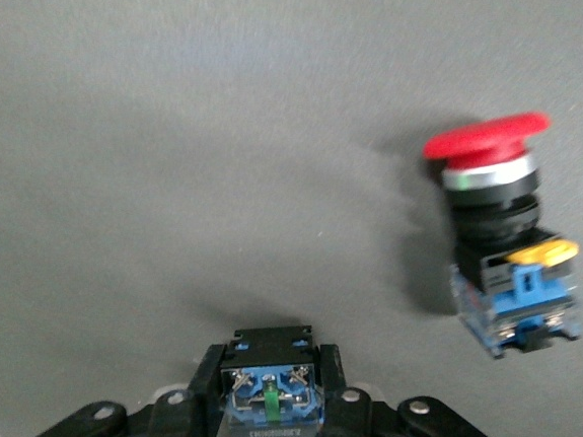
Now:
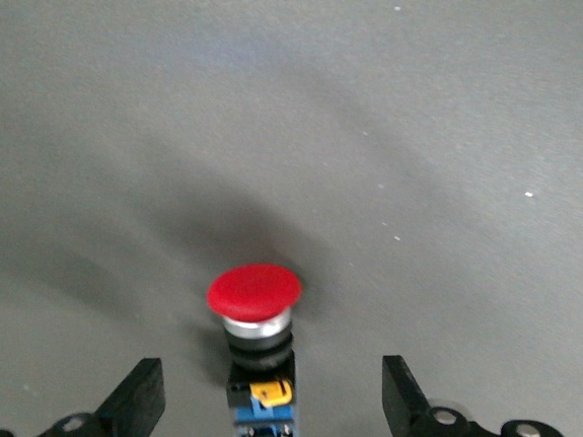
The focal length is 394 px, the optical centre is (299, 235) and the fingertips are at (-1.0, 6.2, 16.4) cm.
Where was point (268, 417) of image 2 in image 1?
[536, 300]
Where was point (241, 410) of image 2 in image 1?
[499, 298]
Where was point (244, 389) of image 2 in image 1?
[501, 263]
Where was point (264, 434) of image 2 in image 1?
[527, 333]
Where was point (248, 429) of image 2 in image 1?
[509, 328]
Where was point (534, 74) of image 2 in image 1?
out of view
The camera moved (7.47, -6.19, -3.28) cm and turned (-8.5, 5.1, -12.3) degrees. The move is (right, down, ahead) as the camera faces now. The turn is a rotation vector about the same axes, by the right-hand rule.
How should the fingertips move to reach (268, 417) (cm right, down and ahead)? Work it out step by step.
In image 1: (536, 300)
Lens distortion: small
With the camera's turn undone = (536, 300) rotated by (8.5, -5.1, 12.3) degrees = (475, 282)
Shift in x = 475 - 268 = 207 px
Pixels from centre = 475 - 299 = 176 px
Depth = (focal length · move right - pixels from centre · move ahead) / shift = (394 · 7.47 - 176 · (-3.28)) / 207 = (2943.18 - (-577.28)) / 207 = 3520.46 / 207 = 17.0 cm
Right of the camera = (x - centre x) · depth / focal length = (268 - 299) · 17.0 / 394 = -1.3 cm
Down from the camera = (y - centre y) · depth / focal length = (417 - 235) · 17.0 / 394 = 7.9 cm
Offset = (right, down, depth) - fingertips = (-1.3, 7.9, 17.0) - (-1.0, 6.2, 16.4) = (-0.3, 1.7, 0.6) cm
Between the fingers? maybe
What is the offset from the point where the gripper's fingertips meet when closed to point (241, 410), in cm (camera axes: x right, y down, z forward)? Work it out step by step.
In image 1: (499, 298)
Lens distortion: small
With the camera's turn undone = (499, 298) rotated by (8.5, -5.1, 12.3) degrees = (443, 273)
Shift in x = 443 - 241 = 202 px
Pixels from centre = 443 - 299 = 144 px
Depth = (focal length · move right - pixels from centre · move ahead) / shift = (394 · 7.47 - 144 · (-3.28)) / 202 = (2943.18 - (-472.32)) / 202 = 3415.5 / 202 = 16.9 cm
Right of the camera = (x - centre x) · depth / focal length = (241 - 299) · 16.9 / 394 = -2.5 cm
Down from the camera = (y - centre y) · depth / focal length = (410 - 235) · 16.9 / 394 = 7.5 cm
Offset = (right, down, depth) - fingertips = (-2.5, 7.5, 16.9) - (-1.0, 6.2, 16.4) = (-1.5, 1.3, 0.5) cm
Between the fingers? maybe
